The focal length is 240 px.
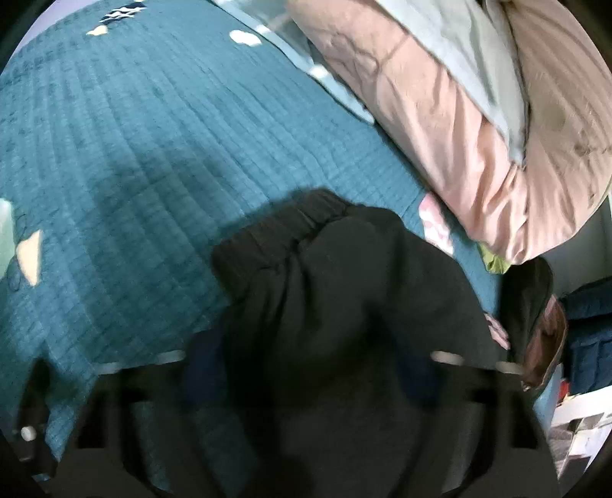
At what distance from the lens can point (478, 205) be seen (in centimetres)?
19.3

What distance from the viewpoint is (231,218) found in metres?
0.13

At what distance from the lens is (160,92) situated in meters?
0.13

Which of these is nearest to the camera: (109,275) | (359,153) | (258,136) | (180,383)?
(180,383)

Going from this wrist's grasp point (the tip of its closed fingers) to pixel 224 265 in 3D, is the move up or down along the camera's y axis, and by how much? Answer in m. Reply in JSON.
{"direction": "up", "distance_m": 0.029}

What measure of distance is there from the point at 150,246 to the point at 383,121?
23.8cm

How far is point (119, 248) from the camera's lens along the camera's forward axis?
0.10 m

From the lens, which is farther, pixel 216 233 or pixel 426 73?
pixel 426 73

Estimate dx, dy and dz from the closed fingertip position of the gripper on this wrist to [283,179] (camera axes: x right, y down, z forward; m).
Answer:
(-0.016, -0.085, 0.024)

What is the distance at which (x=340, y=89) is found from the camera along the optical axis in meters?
0.21

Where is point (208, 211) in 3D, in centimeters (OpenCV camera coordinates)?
(-5.6, -2.2, 12.5)

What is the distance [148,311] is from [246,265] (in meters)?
0.06

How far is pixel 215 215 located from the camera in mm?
127

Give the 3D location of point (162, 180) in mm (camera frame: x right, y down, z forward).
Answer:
(-85, -41, 116)

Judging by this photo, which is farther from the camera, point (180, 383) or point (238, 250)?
point (238, 250)

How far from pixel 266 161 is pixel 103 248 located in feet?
0.39

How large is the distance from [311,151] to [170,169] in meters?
0.10

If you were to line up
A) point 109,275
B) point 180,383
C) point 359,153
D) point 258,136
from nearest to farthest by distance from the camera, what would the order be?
point 180,383
point 109,275
point 258,136
point 359,153

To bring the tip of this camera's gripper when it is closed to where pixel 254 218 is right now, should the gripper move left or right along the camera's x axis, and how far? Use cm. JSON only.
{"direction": "left", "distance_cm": 3.2}

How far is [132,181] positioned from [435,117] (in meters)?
0.25

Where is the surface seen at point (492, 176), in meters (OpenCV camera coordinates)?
(0.184, -0.074, 0.172)

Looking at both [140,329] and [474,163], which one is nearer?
[140,329]

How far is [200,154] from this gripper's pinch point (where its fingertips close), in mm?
120

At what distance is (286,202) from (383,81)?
0.16 m

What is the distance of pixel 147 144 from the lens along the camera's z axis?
116 millimetres

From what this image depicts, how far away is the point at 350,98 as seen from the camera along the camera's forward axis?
0.704 ft

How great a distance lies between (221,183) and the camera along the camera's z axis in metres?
0.13
